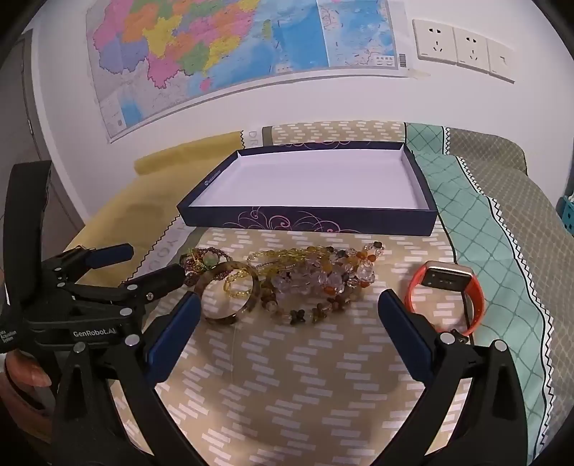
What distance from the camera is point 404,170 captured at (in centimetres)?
29.0

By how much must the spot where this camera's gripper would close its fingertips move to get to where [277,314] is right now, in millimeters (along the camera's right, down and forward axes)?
(-10, 28, 32)

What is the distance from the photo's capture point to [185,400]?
10.9cm

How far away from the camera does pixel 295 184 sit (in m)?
0.30

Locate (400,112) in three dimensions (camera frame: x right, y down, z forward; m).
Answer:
(0.220, -0.235, 0.352)

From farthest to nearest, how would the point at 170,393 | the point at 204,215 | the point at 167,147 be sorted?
the point at 167,147
the point at 204,215
the point at 170,393

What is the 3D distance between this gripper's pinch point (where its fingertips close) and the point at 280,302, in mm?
46

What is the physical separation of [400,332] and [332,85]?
1.415ft

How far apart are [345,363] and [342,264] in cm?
7.3

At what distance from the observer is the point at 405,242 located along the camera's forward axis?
19.1 cm

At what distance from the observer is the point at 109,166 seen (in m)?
0.66

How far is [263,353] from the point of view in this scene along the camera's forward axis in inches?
5.43

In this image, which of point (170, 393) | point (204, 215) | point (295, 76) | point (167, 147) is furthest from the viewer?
point (167, 147)

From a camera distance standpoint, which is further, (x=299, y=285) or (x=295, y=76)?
(x=295, y=76)

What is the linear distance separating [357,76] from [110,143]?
84.5cm

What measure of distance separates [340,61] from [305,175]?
25.1 centimetres

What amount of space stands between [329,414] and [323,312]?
0.244ft

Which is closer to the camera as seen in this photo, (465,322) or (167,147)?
(465,322)

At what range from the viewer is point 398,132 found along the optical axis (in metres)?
0.36

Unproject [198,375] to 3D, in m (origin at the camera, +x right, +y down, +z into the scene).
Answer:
(-0.066, 0.106, 0.127)

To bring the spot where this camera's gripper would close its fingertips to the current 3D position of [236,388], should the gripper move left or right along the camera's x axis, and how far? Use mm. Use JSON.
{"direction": "left", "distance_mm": 36}

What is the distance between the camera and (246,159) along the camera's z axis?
393 mm

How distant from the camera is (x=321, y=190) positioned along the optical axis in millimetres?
280

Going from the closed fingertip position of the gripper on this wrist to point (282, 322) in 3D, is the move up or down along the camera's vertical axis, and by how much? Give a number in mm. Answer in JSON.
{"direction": "down", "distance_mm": 32}

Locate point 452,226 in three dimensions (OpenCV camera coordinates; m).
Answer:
(0.176, -0.004, 0.190)

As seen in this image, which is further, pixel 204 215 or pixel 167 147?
pixel 167 147

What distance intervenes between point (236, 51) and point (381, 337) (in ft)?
1.73
